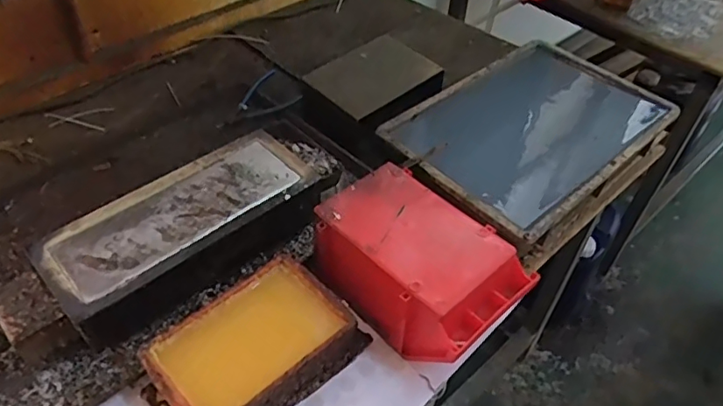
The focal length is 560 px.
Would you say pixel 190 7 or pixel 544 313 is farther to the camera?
pixel 544 313

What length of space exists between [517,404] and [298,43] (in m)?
1.037

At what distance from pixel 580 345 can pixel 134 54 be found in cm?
134.4

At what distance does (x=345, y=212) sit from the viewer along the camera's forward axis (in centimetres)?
67.4

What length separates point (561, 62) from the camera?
3.443ft

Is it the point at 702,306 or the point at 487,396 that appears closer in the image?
the point at 487,396

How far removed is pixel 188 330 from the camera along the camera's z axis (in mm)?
611

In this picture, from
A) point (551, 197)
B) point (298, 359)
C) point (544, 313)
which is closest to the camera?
point (298, 359)

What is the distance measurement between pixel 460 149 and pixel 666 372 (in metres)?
0.862

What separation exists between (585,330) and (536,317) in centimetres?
24.9

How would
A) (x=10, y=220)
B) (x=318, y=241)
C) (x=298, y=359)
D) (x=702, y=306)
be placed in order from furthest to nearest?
(x=702, y=306)
(x=10, y=220)
(x=318, y=241)
(x=298, y=359)

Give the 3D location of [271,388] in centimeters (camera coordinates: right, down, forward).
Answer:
(-9.1, 18.9, 57.0)

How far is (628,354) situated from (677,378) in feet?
0.428

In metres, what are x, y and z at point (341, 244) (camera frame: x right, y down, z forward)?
(-0.023, 0.049, 0.659)

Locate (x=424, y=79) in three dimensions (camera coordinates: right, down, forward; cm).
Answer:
(10.7, -21.1, 95.7)

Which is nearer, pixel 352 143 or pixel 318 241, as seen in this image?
pixel 318 241

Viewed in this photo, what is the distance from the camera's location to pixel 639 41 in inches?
51.09

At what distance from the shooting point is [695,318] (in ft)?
5.399

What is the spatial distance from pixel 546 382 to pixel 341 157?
3.204ft

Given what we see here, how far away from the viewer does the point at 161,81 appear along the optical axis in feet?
3.558

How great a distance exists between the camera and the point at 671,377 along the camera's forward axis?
1.519 m

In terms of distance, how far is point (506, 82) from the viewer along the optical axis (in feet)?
3.684

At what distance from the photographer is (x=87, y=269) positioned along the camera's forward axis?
64.0 cm
